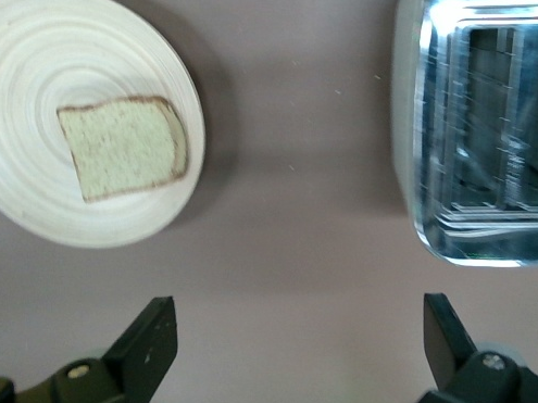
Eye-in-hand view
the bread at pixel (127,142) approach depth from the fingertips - 32.5 centimetres
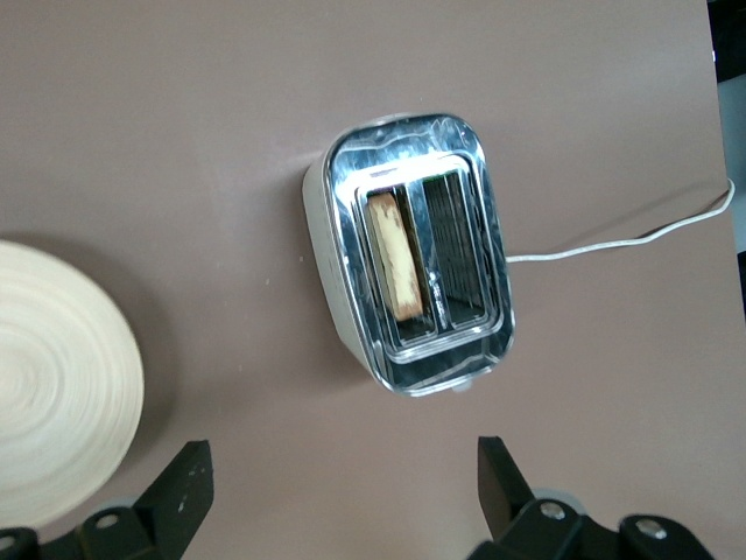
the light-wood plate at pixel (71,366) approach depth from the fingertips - 29.7 centimetres
